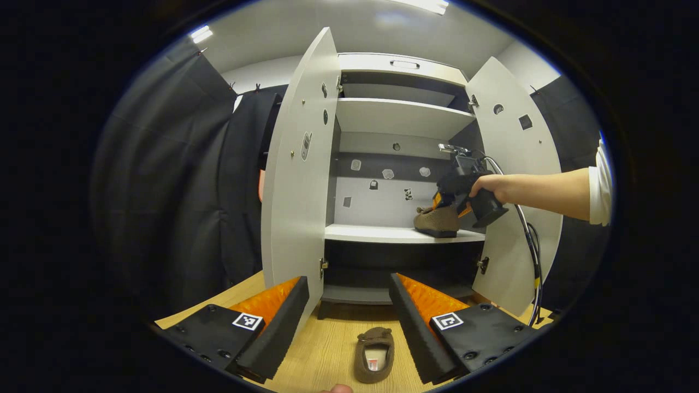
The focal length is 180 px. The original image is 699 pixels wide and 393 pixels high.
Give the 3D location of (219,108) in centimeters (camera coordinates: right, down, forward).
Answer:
(-82.6, -66.7, 74.7)

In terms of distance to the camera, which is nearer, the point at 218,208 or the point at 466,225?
the point at 466,225

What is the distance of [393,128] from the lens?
647 millimetres

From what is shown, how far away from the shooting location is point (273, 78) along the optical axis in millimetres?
994

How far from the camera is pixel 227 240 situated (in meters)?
0.854

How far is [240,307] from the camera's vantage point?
77 millimetres

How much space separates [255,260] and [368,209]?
0.864 m

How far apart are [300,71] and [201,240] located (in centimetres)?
100.6

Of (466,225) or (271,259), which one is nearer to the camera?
(271,259)

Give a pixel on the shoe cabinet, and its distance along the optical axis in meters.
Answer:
[401, 117], 0.545 meters

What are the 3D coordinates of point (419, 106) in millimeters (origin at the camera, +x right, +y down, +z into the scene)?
(229, -337, 448)

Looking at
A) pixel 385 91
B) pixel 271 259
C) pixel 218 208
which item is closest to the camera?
pixel 271 259

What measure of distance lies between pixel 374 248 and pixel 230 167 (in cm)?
95.8

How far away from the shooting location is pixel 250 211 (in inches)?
38.18

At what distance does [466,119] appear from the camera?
1.480 ft

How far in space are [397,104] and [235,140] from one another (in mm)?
979

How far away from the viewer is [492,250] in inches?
13.11

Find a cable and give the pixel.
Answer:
(531,245)

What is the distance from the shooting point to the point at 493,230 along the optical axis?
1.127 ft
